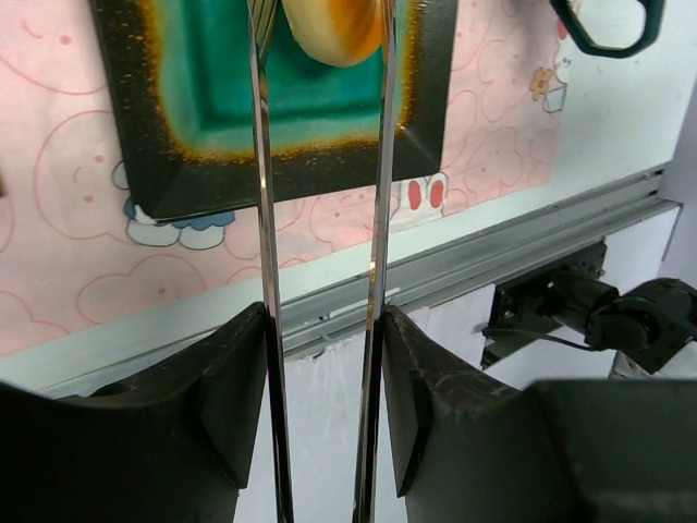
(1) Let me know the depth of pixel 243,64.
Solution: 0.228 meters
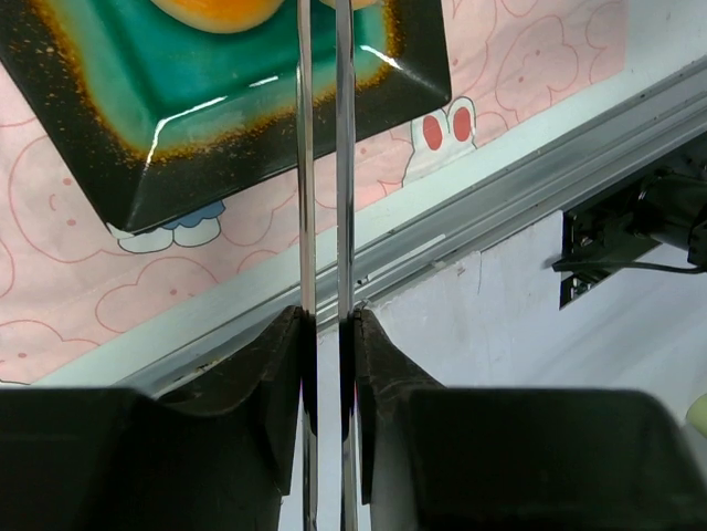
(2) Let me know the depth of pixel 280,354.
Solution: 0.101 meters
